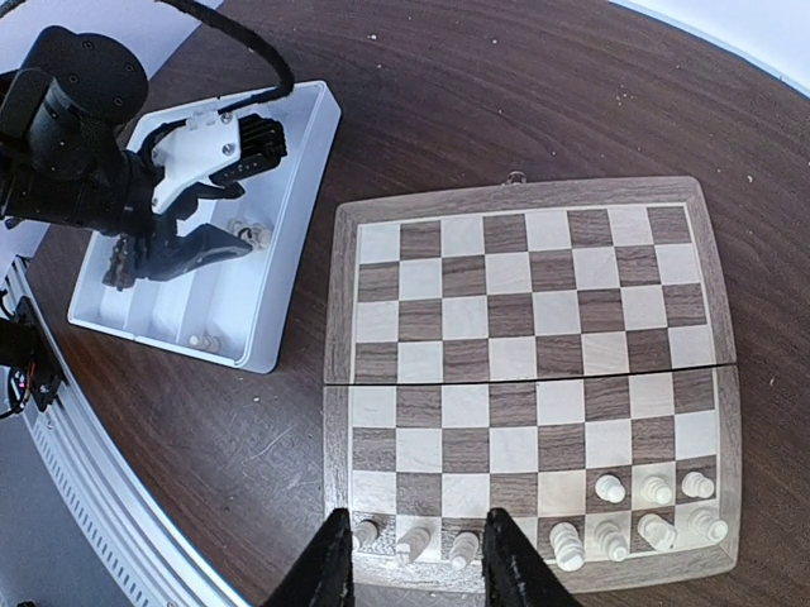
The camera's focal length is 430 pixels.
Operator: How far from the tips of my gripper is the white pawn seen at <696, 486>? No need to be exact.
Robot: about 21 cm
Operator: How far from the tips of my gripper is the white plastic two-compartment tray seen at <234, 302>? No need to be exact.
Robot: about 32 cm
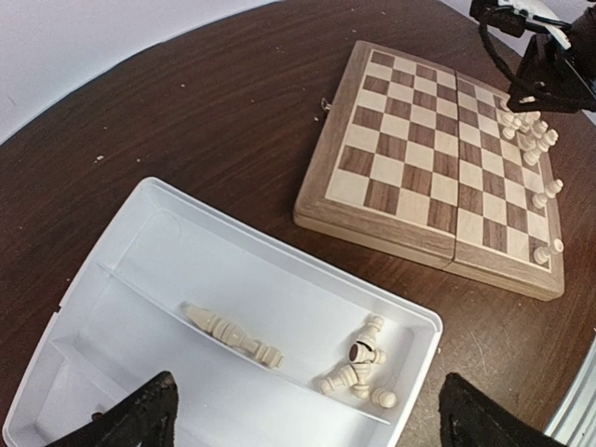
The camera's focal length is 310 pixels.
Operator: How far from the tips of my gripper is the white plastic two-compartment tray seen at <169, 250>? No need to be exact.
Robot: about 21 cm
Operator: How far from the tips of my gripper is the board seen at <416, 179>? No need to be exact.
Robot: about 24 cm
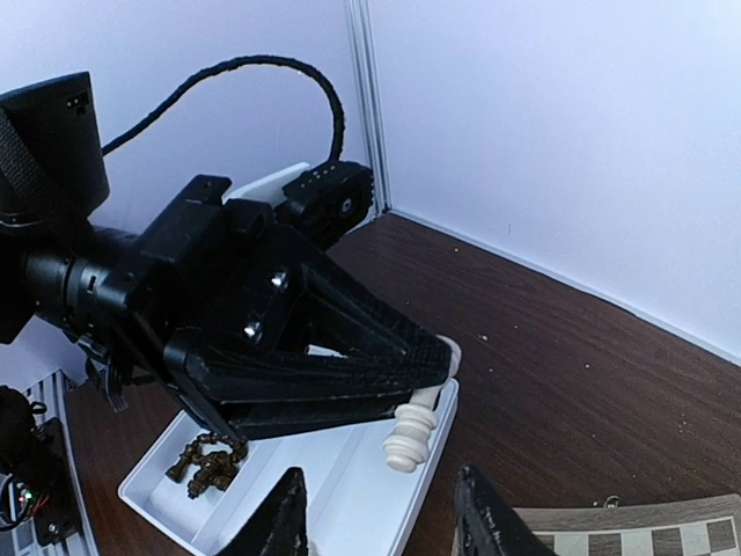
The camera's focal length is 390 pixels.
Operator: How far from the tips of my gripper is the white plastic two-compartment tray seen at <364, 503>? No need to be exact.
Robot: about 28 cm
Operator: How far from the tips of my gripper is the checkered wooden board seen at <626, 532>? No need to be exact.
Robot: about 30 cm
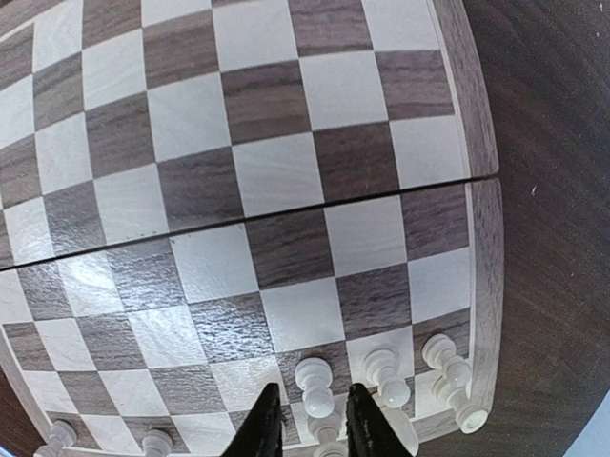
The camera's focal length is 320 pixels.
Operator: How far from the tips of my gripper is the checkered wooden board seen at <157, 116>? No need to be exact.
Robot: about 12 cm
